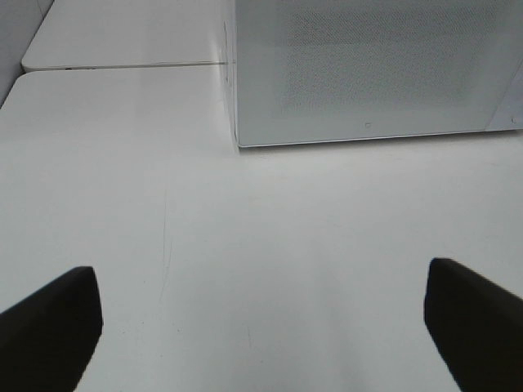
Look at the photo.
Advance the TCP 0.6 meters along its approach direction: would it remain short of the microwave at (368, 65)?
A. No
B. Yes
A
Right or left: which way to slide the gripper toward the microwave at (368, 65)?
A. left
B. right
B
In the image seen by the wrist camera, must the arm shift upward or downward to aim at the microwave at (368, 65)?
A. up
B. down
A
